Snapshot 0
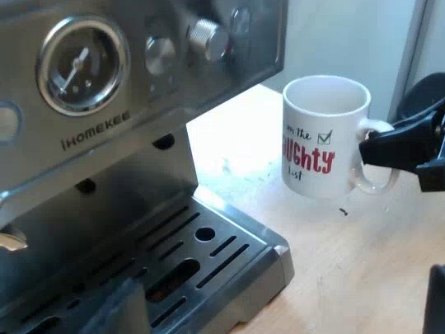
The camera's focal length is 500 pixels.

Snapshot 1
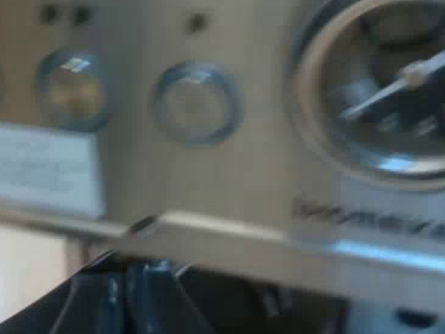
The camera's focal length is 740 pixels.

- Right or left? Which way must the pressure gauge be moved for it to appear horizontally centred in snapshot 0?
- right
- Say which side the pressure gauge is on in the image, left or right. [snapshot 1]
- right
